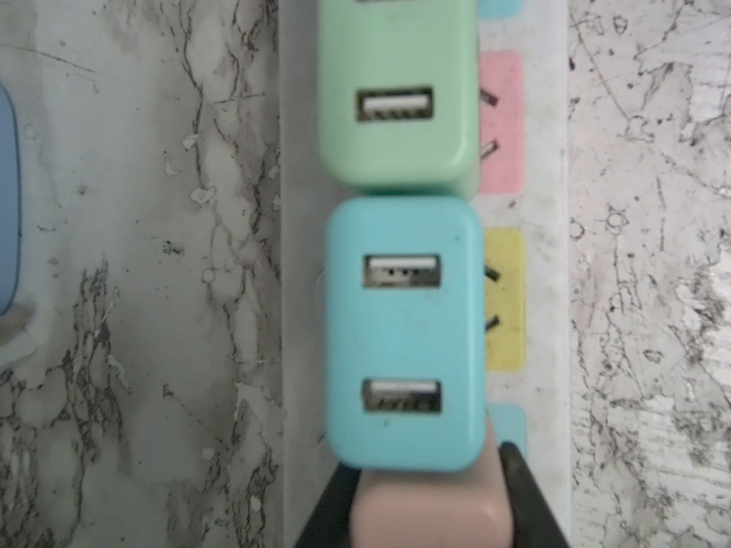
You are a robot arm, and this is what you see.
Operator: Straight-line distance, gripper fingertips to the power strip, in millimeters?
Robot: 58 millimeters
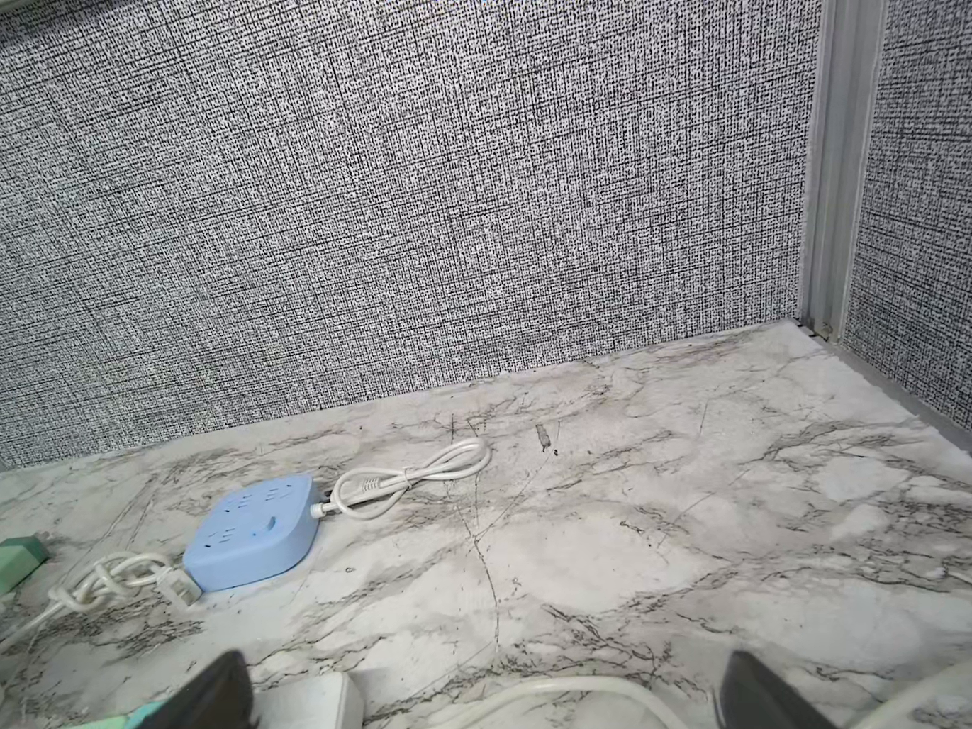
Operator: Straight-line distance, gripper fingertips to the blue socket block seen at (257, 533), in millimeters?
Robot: 360 millimeters
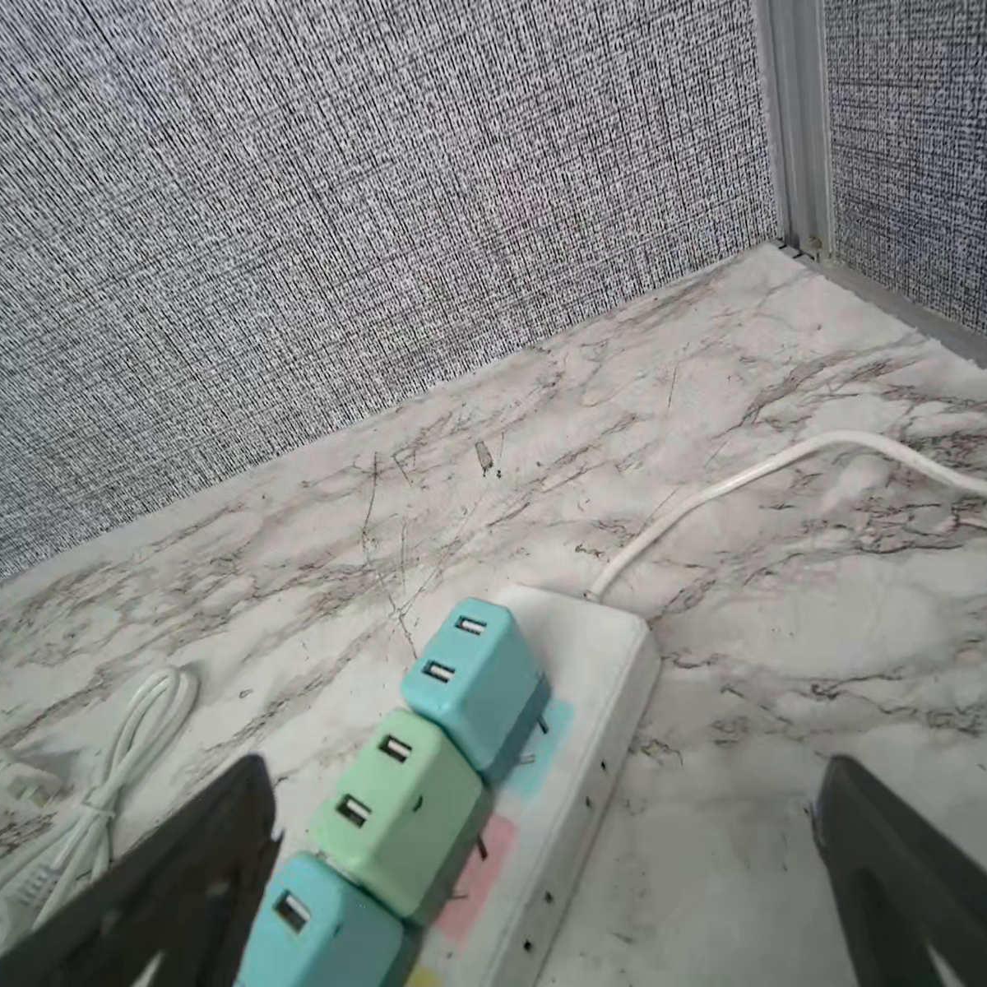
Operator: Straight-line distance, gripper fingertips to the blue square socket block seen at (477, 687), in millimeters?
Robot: 89 millimeters
